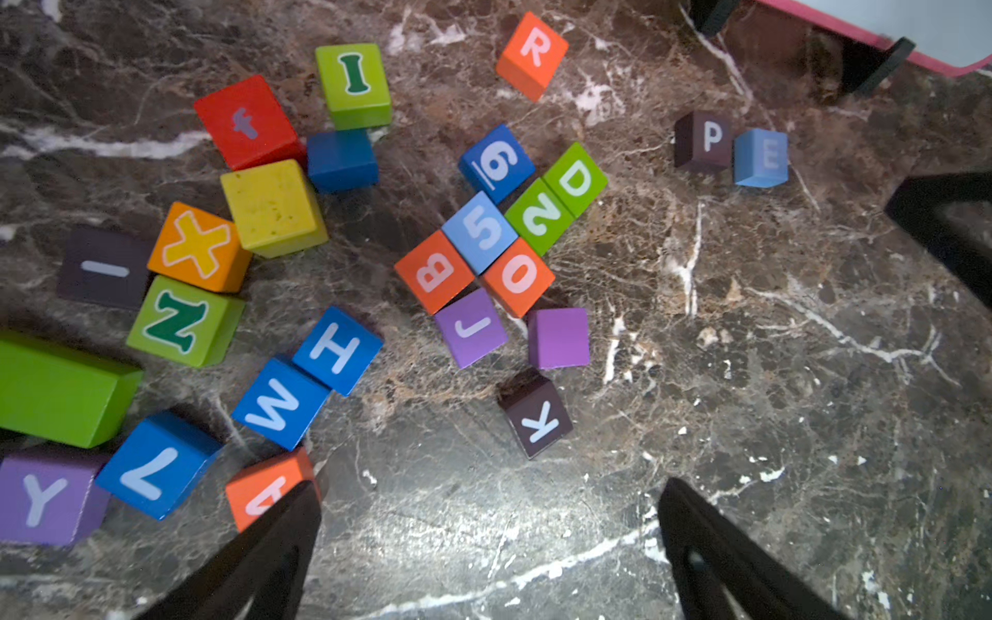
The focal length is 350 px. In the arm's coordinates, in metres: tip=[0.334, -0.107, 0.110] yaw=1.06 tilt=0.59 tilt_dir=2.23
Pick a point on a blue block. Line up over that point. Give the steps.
Blue block: at (153, 472)
Spot straight below the gripper: (442, 415)
Offset right in the image ~ -0.121 m
Offset up in the image ~ -0.012 m
Image right, in the arm's axes = (cos(yaw), sin(yaw)) = (cos(1.06), sin(1.06)) = (0.489, 0.872)
Image up, in the arm's axes = (-sin(yaw), cos(yaw)) = (-0.872, 0.489)
Move = offset right * image right + offset up * image up = -0.121 * (0.489, 0.872) + (-0.012) * (-0.872, 0.489) = (-0.049, -0.111) m
New position = tip + move = (0.334, -0.107) + (-0.049, -0.111) = (0.285, -0.218) m
Distance to move = sqrt((-0.049)**2 + (-0.111)**2) = 0.121 m
Lined up to begin with (within 0.02 m)? 0.121 >= 0.02, so no
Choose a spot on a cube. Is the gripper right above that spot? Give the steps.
Cube: at (243, 114)
Spot straight below the gripper: (442, 415)
Offset right in the image ~ -0.087 m
Offset up in the image ~ 0.126 m
Image right, in the arm's axes = (cos(yaw), sin(yaw)) = (cos(1.06), sin(1.06)) = (0.489, 0.872)
Image up, in the arm's axes = (-sin(yaw), cos(yaw)) = (-0.872, 0.489)
Move = offset right * image right + offset up * image up = -0.087 * (0.489, 0.872) + 0.126 * (-0.872, 0.489) = (-0.152, -0.014) m
New position = tip + move = (0.334, -0.107) + (-0.152, -0.014) = (0.182, -0.121) m
Distance to move = sqrt((-0.152)**2 + (-0.014)**2) = 0.153 m
Lined up (within 0.02 m)? 0.153 >= 0.02, so no
